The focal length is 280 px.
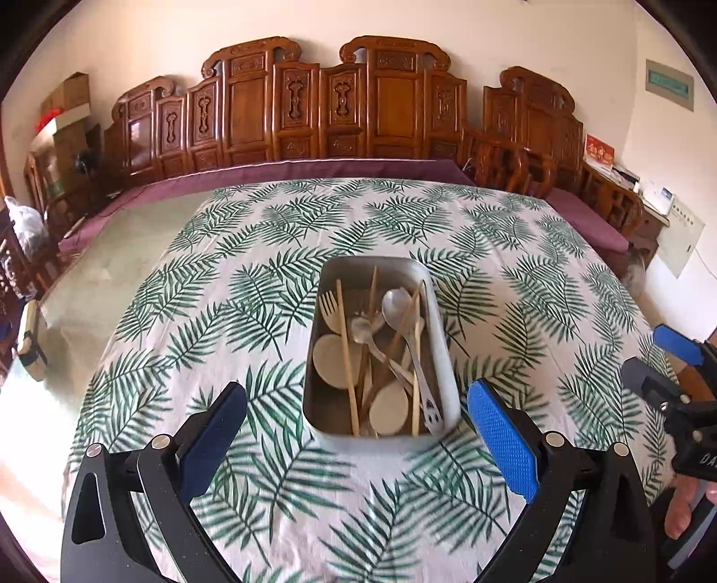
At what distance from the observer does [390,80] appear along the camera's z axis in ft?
3.147

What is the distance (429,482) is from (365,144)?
130.2cm

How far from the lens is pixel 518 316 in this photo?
1.099 ft

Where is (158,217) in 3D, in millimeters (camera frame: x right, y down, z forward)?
(-512, -226, 545)

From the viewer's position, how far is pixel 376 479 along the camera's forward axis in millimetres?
201

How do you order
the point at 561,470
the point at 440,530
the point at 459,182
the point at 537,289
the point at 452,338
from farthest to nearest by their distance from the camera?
the point at 459,182
the point at 537,289
the point at 452,338
the point at 440,530
the point at 561,470

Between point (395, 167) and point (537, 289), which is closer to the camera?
point (537, 289)

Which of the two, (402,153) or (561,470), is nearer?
(561,470)

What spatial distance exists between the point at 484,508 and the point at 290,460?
7.06 inches

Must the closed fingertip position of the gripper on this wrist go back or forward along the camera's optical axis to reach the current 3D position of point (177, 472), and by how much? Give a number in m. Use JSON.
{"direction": "back", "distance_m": 0.074}

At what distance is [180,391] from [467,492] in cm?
30.5

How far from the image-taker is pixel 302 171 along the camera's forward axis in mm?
1012

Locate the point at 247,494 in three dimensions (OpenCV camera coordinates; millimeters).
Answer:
(-95, 163, 182)

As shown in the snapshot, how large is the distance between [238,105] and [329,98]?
45.2cm

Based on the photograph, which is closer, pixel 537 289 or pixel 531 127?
pixel 537 289

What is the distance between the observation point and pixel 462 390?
262mm

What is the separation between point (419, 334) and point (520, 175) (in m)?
0.747

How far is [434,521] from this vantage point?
0.171 meters

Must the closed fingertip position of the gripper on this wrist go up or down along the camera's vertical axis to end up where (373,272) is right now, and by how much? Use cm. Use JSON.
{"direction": "up", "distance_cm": 7.4}

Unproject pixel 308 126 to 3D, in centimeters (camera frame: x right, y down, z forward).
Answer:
(-23.3, -83.4, 107.6)

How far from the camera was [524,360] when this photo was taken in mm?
285

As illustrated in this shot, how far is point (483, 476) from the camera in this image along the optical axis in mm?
197

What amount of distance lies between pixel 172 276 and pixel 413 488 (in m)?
0.449

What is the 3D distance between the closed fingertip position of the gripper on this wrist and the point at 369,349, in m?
0.142

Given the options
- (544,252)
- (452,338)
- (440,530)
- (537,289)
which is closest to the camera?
(440,530)

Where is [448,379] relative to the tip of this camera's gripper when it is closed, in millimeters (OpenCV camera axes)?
(77, 28, 90)

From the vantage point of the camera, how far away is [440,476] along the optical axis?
0.201 metres
